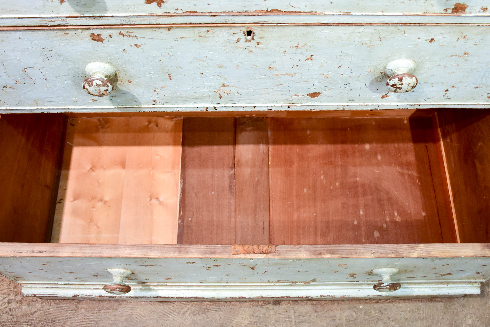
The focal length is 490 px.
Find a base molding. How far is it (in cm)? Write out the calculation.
Position in the image: (245, 291)
Edge pixels: (21, 291), (477, 291)
Size in pixels = 477 - 21 = 456 px
Physical size ≈ 94.3 cm
Depth = focal length × physical size / size in pixels = 490 × 94.3 / 456 = 101.3 cm
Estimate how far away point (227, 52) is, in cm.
77.1
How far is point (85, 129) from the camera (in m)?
1.139
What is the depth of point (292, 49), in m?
0.771
